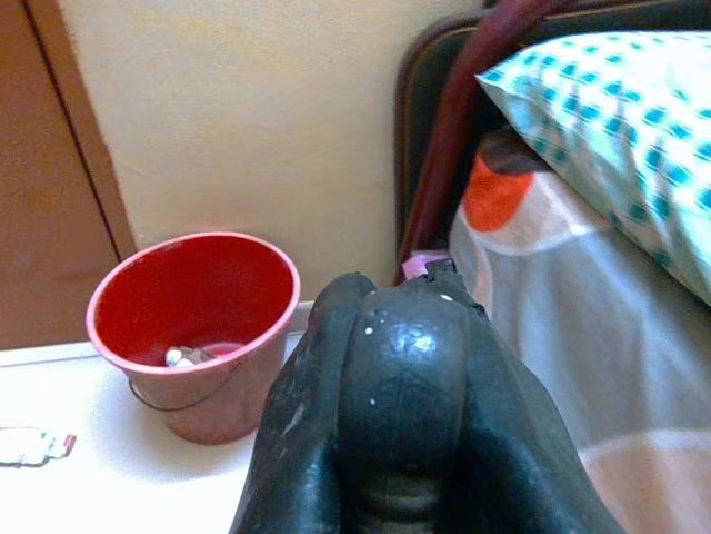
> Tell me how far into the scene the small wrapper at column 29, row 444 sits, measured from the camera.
Approx. 74.6 cm.
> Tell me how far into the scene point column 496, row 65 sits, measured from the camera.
Approx. 51.8 cm.
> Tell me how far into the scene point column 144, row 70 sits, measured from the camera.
Approx. 58.1 cm.
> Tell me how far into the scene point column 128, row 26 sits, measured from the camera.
Approx. 54.5 cm.
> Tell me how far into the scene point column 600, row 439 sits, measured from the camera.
Approx. 38.4 cm.
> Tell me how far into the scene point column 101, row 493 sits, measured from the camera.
Approx. 71.7 cm.
